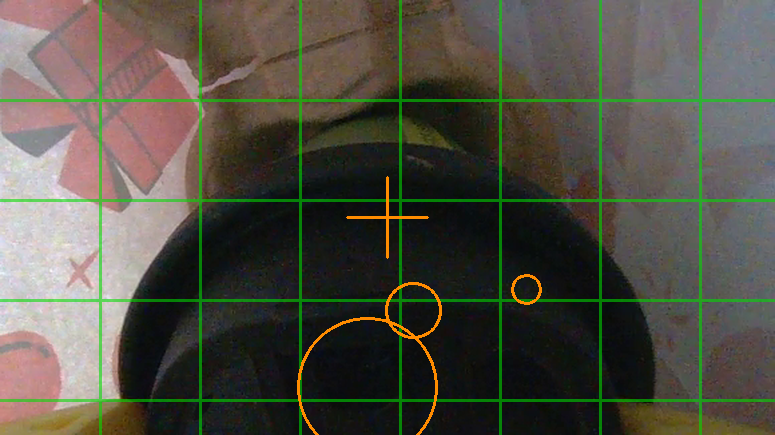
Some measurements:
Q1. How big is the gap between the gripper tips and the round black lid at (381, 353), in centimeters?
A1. 2.8

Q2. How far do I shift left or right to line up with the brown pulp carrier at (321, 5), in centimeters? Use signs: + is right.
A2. -0.9

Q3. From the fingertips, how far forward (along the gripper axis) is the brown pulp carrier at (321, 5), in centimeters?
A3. 7.1

